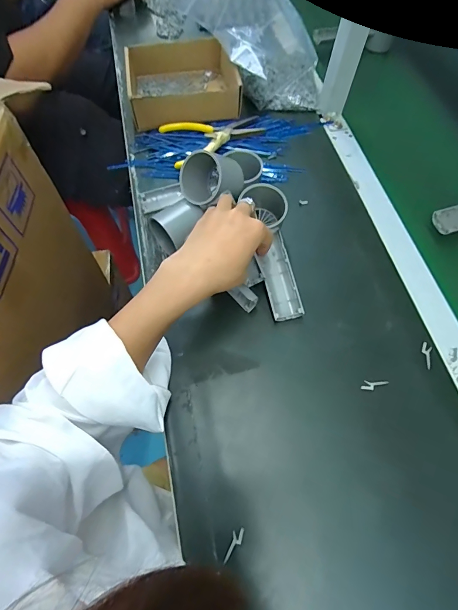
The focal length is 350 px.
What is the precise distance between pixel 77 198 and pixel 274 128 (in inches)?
23.04

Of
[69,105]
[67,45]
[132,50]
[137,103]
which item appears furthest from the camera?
[69,105]

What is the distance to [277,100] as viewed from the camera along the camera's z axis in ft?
1.823

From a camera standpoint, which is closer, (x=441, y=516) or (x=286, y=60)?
(x=441, y=516)

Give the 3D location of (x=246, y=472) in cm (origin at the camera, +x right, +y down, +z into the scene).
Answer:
(1.6, 15.7, 33.2)

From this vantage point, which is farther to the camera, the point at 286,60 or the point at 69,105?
the point at 69,105

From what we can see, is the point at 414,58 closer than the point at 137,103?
No

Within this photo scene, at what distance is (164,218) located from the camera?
41.0 centimetres

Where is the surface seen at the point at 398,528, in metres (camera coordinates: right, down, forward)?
(0.152, 0.201, 0.317)

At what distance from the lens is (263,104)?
556mm

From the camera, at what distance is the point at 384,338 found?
390 millimetres

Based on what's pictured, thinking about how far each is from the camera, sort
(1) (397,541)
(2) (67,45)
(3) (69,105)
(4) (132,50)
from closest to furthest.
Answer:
(1) (397,541) < (4) (132,50) < (2) (67,45) < (3) (69,105)

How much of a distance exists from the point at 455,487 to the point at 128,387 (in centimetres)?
30.4

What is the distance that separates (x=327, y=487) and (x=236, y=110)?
51.6cm

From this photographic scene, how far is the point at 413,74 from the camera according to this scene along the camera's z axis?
66.1 cm

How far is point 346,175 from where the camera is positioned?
50.3cm

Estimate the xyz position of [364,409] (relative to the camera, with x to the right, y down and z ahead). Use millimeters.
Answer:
(137, 106, 358)

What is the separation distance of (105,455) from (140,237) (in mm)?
265

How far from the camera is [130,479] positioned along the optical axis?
1.288ft

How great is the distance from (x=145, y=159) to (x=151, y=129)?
0.053 m

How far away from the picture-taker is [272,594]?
29.4 cm

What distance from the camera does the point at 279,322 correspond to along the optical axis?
40.0 centimetres

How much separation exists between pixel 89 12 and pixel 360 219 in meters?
0.643
